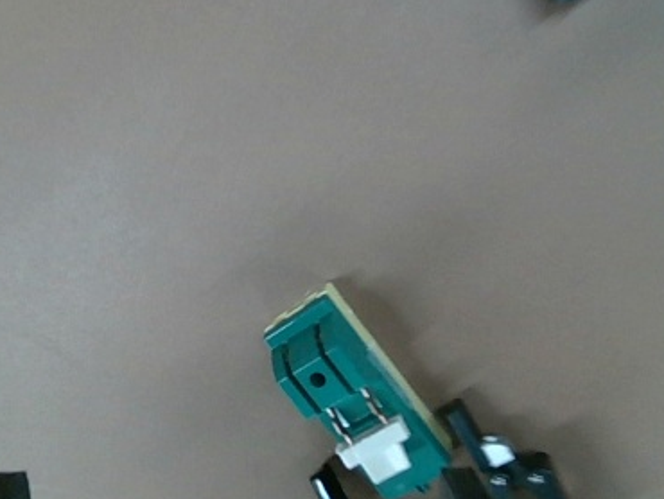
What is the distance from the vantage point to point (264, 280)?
39.5cm

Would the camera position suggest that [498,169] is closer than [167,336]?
Yes

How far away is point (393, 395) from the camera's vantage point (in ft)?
1.228

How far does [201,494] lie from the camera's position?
1.464ft

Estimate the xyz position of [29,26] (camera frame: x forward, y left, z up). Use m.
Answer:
(0.368, 0.167, 0.124)

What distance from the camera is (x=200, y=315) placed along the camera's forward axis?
1.337 feet

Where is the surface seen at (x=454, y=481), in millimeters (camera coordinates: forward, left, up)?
(144, -25, -47)

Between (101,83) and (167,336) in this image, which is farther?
(167,336)

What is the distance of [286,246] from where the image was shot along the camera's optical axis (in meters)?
0.387

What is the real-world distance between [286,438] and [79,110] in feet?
0.751

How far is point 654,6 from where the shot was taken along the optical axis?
0.327 m

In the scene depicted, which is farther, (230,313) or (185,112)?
(230,313)

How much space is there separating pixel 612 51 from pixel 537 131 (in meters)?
0.050

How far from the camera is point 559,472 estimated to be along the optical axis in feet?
1.338

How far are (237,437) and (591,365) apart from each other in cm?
20.9

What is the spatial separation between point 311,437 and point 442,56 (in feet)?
0.761

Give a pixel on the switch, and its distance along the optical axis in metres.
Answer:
[350,397], 0.368 metres

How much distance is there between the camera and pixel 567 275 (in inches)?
14.62
